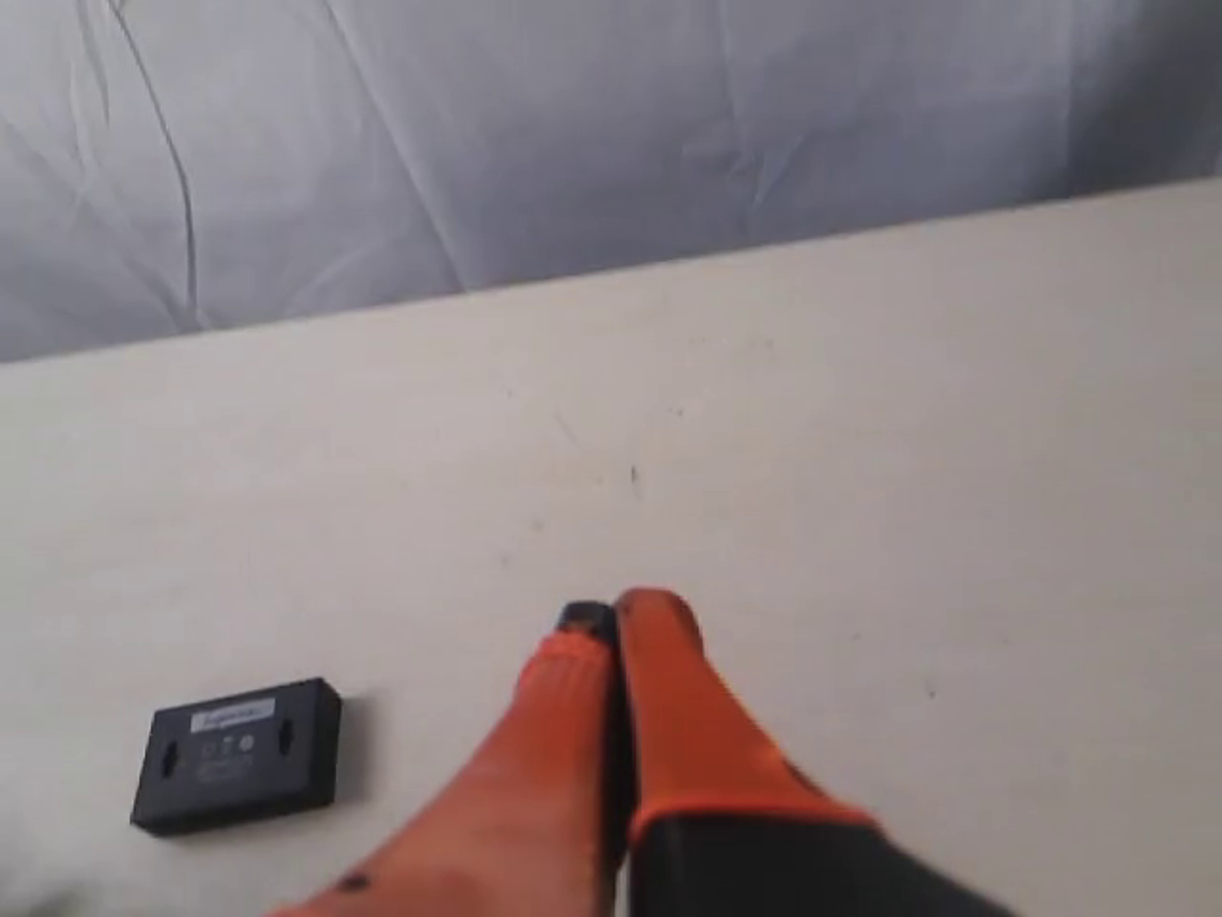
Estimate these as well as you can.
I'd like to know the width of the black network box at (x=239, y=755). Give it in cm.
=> about 5.7 centimeters
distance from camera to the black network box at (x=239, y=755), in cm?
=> about 42.3 centimeters
